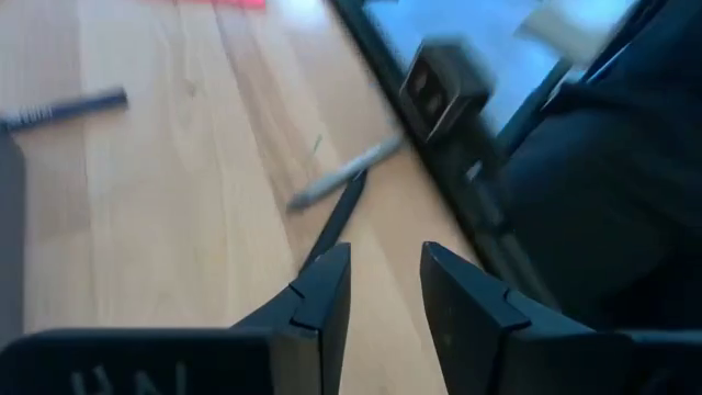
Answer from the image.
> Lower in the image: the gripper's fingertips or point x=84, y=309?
point x=84, y=309
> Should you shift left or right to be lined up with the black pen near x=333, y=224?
left
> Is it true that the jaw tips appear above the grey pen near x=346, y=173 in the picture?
no
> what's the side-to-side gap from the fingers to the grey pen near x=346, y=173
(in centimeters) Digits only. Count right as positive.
-1.6
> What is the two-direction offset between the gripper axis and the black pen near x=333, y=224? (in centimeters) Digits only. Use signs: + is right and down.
-2.2, 2.7
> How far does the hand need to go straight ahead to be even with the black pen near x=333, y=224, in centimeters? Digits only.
9.0
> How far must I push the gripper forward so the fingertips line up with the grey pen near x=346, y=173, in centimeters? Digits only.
11.8
